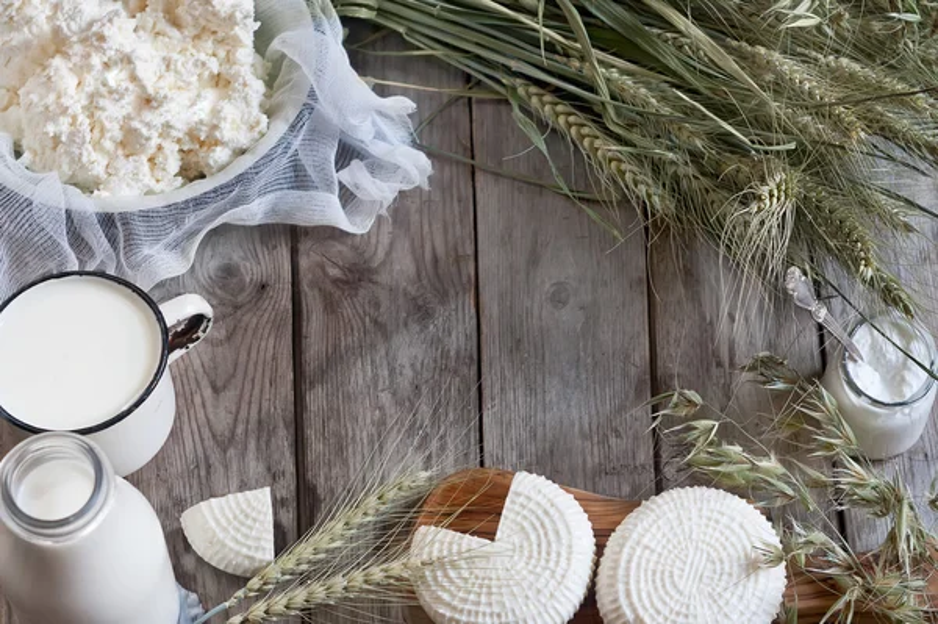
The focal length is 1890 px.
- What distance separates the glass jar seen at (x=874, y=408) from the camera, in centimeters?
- 107.2 centimeters
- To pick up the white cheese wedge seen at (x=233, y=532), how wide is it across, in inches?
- 2.0 inches
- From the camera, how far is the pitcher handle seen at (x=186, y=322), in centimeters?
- 105.7 centimeters
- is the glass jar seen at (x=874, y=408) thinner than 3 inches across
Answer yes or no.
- Yes
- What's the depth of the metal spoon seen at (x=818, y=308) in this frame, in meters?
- 1.073 meters
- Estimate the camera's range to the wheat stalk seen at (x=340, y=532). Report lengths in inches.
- 40.6 inches
